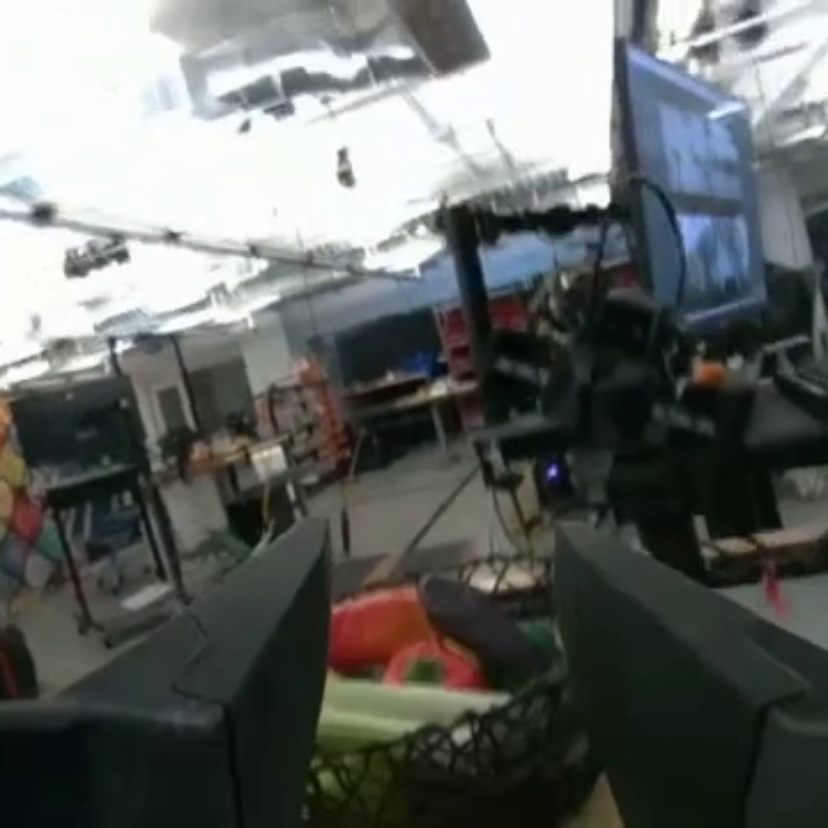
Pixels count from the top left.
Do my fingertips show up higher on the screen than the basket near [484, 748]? Yes
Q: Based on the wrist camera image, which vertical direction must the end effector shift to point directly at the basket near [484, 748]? Down
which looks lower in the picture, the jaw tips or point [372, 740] Point [372, 740]
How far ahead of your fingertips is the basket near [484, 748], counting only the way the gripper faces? 22.2 centimeters
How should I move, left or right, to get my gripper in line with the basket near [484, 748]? Right
